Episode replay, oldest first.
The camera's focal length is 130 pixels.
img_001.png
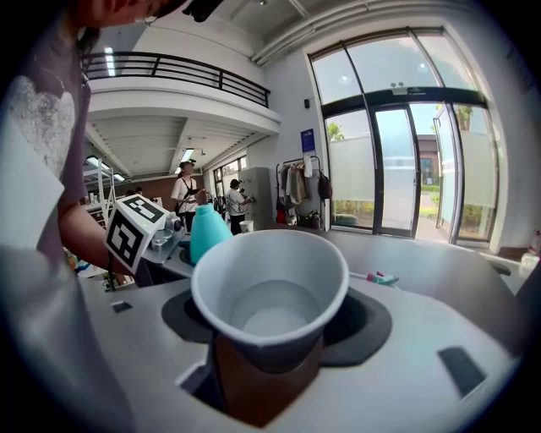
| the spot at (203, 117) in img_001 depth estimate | 175 centimeters |
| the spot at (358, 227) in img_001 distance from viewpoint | 225 centimeters |
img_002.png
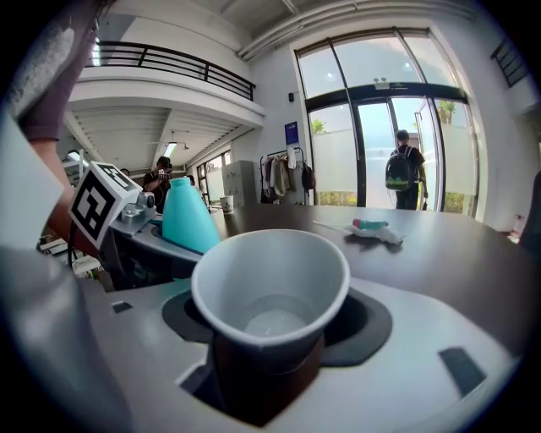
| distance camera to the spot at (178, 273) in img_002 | 9 centimeters |
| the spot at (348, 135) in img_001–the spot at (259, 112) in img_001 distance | 182 centimeters |
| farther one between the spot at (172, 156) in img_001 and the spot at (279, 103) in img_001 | the spot at (172, 156) in img_001 |
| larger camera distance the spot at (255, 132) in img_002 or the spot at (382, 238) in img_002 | the spot at (255, 132) in img_002 |
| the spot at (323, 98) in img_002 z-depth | 197 centimeters |
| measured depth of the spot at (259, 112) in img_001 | 226 centimeters |
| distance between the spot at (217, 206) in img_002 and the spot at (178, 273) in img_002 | 563 centimeters |
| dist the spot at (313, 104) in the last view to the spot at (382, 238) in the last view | 304 centimeters |
